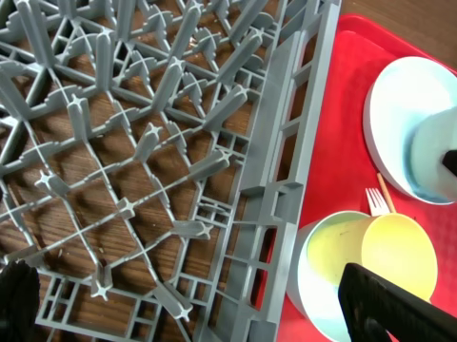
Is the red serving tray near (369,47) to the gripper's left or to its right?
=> Right, judging by the image.
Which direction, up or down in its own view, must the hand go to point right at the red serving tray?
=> Head up to aim at the red serving tray.
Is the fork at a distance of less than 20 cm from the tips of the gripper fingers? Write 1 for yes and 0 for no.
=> 0
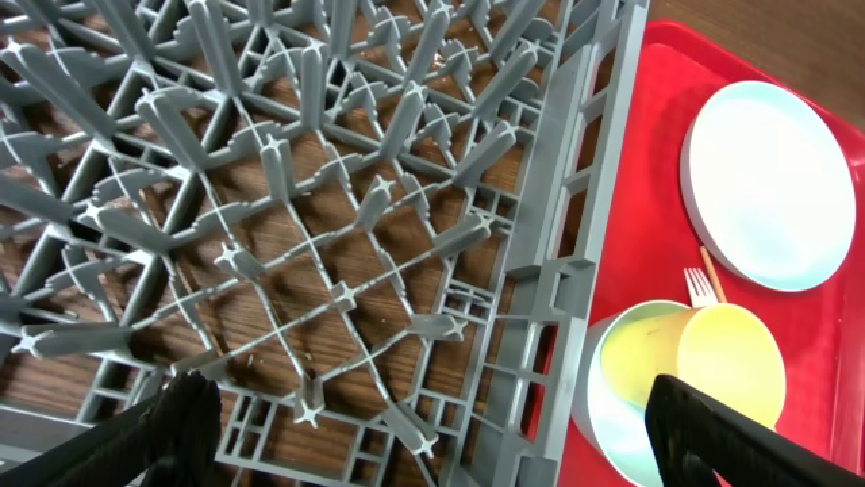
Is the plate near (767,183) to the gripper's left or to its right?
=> Right, judging by the image.
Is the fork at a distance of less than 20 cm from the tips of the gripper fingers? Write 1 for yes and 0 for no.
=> 0
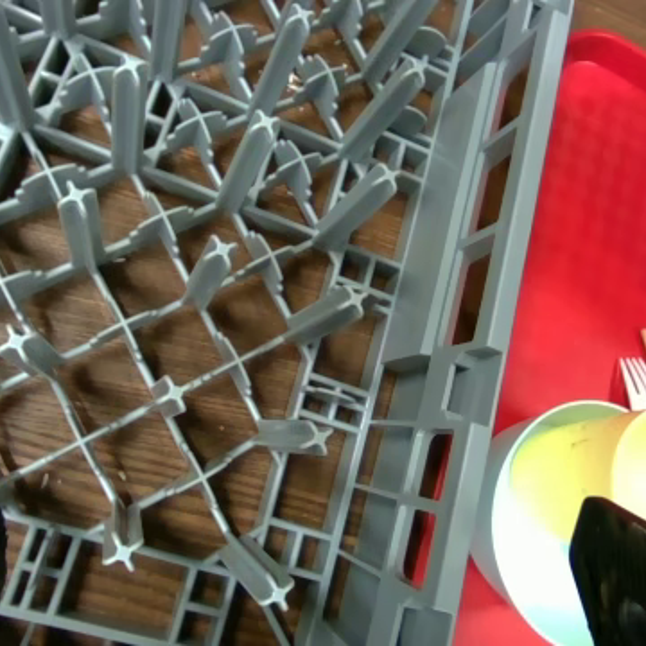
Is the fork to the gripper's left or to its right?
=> Right, judging by the image.
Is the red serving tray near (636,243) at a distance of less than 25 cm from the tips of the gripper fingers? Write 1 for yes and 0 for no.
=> 0
